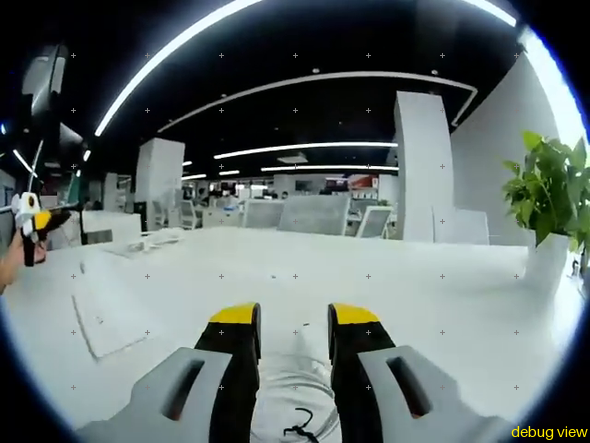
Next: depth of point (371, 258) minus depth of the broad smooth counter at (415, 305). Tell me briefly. 0.3m.
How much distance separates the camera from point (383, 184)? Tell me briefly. It's 4.4m away.
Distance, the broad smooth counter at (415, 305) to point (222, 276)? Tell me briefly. I'd say 0.4m.
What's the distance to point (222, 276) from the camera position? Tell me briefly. 0.4m.
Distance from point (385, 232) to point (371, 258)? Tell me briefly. About 1.4m.
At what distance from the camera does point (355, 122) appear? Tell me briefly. 3.4m from the camera.
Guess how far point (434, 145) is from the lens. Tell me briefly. 1.9m, roughly.
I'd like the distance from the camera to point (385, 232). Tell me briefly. Estimated at 1.7m.
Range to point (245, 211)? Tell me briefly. About 1.8m from the camera.
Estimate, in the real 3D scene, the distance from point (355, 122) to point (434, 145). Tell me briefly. About 1.9m, straight-line.
